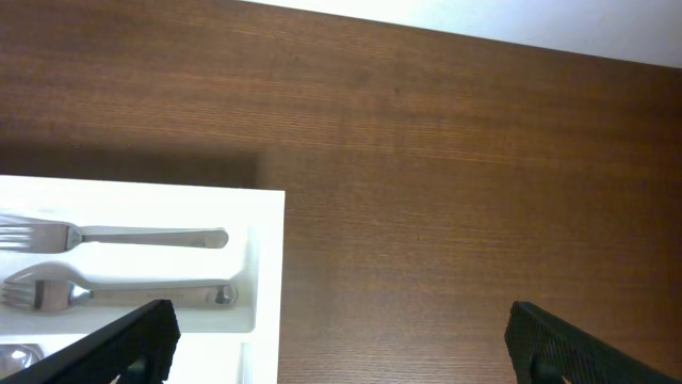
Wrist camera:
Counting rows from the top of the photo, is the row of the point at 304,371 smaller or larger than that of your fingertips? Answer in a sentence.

The row number is larger for the point at 304,371.

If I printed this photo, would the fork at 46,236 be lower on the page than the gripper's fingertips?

No.

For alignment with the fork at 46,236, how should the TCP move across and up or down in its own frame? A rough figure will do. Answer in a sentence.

To center the fork at 46,236 on the tool axis, the gripper moves 25 centimetres to the left and 9 centimetres down.

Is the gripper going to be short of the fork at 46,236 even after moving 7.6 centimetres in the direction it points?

Yes

